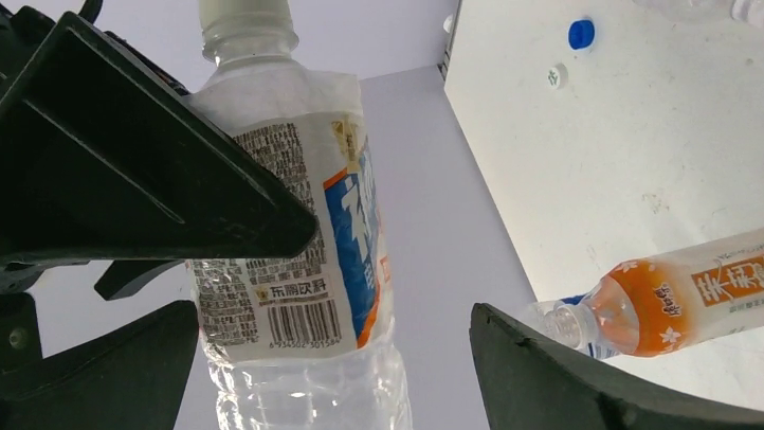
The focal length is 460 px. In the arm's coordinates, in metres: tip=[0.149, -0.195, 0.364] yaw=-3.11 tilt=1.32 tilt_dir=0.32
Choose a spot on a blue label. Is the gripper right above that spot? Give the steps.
Blue label: pixel (352, 190)
Where the gripper would land: right of the image
Gap right in the image ≈ -0.024 m
Gap up in the image ≈ 0.033 m
Image right, in the arm's axes = (cos(yaw), sin(yaw)) = (cos(-3.11), sin(-3.11)) = (-1.000, -0.032)
Image up, in the arm's axes = (-sin(yaw), cos(yaw)) = (0.032, -1.000)
Move = gap right × image right + gap up × image up = -0.024 × (-1.000, -0.032) + 0.033 × (0.032, -1.000) = (0.025, -0.032) m
Target = tip + move = (0.149, -0.195) + (0.025, -0.032) = (0.174, -0.227) m
Length of the move = √(0.025² + (-0.032)²) = 0.041 m
Lined up (within 0.02 m)? 0.041 ≥ 0.02, so no
